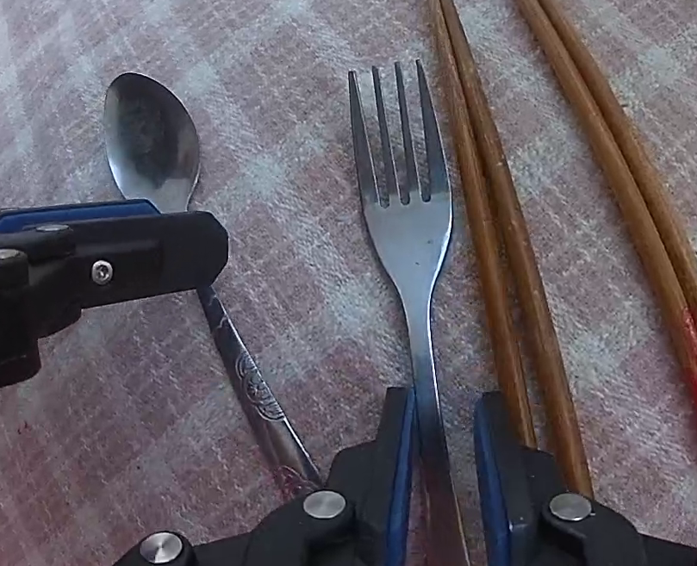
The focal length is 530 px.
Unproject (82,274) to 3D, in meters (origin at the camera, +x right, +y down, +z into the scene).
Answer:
(-0.055, -0.001, 0.100)

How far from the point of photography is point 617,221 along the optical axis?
0.126m

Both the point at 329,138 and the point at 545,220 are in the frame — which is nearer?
the point at 545,220

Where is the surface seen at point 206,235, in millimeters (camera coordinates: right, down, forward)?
(-36, -12, 130)

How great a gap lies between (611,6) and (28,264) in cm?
17.2

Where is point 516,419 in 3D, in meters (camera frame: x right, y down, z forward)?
(0.040, 0.033, 0.120)

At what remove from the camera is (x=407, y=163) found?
0.143 meters

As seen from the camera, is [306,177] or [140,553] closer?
[140,553]

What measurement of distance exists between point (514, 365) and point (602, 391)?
0.024 m

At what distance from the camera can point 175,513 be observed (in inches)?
5.65

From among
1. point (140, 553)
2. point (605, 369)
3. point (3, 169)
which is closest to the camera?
point (140, 553)

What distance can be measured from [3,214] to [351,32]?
11.9 centimetres

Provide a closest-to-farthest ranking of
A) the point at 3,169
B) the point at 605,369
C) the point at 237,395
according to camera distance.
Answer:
the point at 605,369, the point at 237,395, the point at 3,169

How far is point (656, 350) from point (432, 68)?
0.337 feet

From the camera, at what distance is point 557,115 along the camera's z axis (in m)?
0.136

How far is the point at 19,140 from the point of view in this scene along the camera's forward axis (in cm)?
19.1

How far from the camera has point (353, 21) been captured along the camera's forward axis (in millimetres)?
158

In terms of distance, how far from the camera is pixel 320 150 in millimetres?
152

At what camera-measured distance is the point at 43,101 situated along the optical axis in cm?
19.1

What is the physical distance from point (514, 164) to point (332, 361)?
7.2 centimetres

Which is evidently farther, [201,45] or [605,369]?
[201,45]

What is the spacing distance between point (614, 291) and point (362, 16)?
11.6cm

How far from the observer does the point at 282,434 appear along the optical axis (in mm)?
139
